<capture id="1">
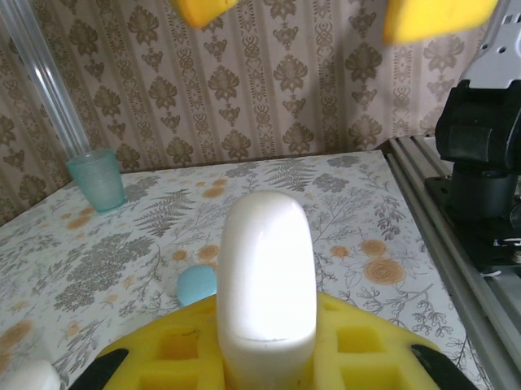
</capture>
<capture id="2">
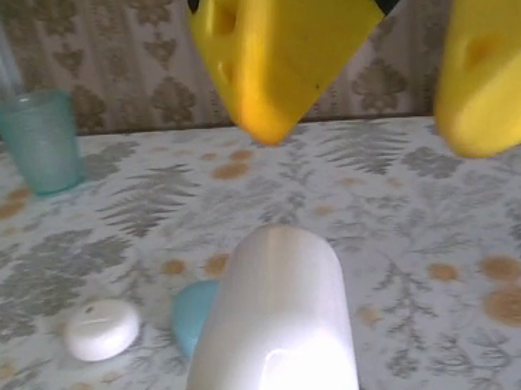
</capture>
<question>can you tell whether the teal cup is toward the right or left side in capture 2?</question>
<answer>Left</answer>
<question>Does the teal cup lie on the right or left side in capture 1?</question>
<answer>Left</answer>
